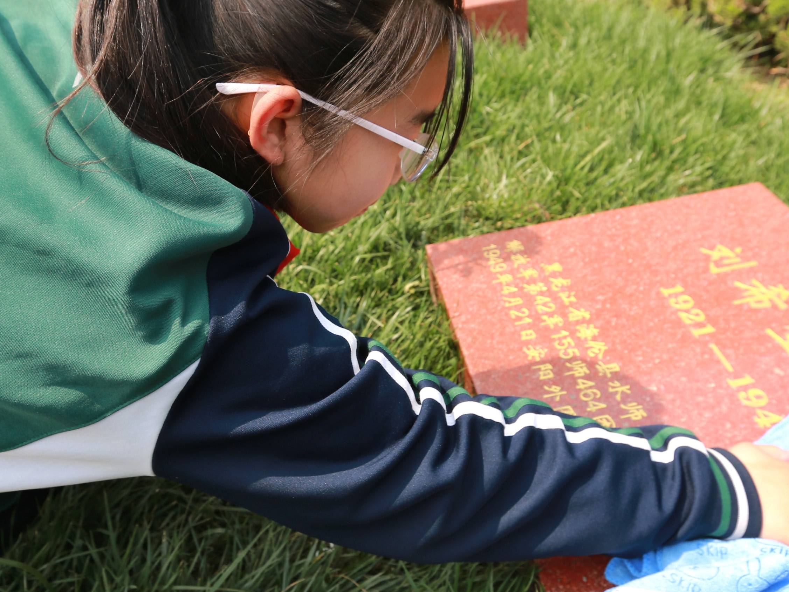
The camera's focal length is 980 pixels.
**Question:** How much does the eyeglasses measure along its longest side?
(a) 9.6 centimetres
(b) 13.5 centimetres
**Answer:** b

